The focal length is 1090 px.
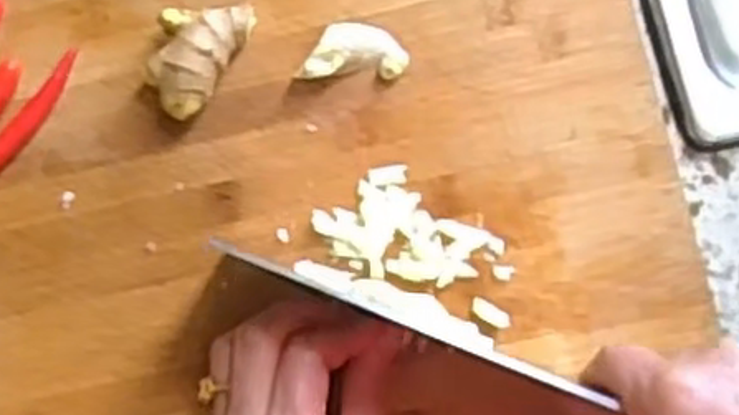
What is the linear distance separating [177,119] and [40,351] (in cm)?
11.9

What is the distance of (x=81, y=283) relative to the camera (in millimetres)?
473

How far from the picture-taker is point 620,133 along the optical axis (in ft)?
1.555

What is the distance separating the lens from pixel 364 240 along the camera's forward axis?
470mm

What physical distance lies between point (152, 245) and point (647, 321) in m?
0.209

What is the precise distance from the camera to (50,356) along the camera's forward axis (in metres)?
0.472

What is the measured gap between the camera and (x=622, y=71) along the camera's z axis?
0.476m

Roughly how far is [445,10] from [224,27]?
0.313 feet

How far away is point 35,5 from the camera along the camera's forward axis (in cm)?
47.0

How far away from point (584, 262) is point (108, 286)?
0.666ft

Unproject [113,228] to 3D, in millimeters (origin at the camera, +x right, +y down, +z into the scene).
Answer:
(-113, 10, 473)

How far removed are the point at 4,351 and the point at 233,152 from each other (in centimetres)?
13.5

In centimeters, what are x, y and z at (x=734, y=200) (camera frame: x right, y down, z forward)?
(15.5, -0.4, 49.9)

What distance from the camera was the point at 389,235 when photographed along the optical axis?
0.470 m

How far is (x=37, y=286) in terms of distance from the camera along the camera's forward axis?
0.472 meters

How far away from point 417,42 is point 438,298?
109mm

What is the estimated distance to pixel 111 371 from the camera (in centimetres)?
47.2

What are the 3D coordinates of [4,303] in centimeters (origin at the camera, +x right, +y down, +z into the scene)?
(-16.2, 4.3, 47.1)
